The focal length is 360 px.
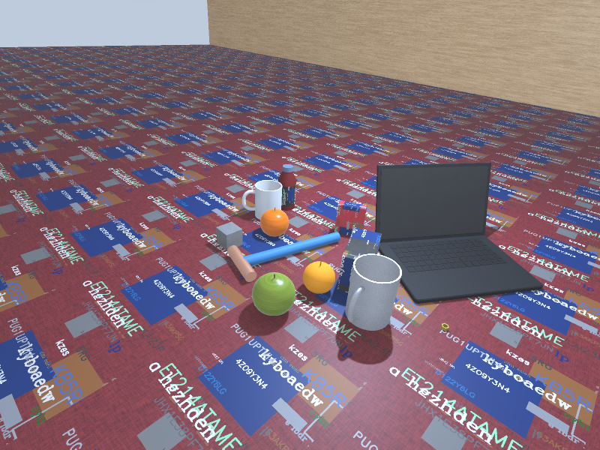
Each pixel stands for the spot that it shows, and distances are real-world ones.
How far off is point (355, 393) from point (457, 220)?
58.9 cm

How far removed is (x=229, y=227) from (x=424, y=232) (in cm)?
50.5

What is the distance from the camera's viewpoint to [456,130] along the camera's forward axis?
196.7 cm

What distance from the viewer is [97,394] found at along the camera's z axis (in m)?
0.538

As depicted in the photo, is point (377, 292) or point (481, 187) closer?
point (377, 292)

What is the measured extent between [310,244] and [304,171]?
0.513 metres

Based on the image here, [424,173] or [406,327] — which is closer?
[406,327]

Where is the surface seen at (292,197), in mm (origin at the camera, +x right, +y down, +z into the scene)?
(-23, -80, 1051)

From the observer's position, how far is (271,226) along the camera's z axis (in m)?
0.900

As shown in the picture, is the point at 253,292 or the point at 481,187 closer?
the point at 253,292

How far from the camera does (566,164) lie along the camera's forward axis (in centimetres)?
159.4

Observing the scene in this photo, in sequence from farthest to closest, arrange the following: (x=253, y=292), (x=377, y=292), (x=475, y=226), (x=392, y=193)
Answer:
(x=475, y=226) > (x=392, y=193) > (x=253, y=292) > (x=377, y=292)

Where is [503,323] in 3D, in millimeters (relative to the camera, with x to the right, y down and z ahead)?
(407, 197, 721)

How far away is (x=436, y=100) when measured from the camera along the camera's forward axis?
265.9 cm

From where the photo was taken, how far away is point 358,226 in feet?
3.106

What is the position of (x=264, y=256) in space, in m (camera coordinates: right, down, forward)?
(-0.082, 0.071, 0.828)

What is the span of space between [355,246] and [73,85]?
240.0 centimetres

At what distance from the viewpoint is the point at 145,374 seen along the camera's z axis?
1.876 feet

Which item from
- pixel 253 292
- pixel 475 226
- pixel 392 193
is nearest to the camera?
pixel 253 292

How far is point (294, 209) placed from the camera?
1075 mm

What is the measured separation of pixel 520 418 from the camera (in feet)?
1.798

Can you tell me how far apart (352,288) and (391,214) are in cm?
31.6

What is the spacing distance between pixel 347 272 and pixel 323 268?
0.053m
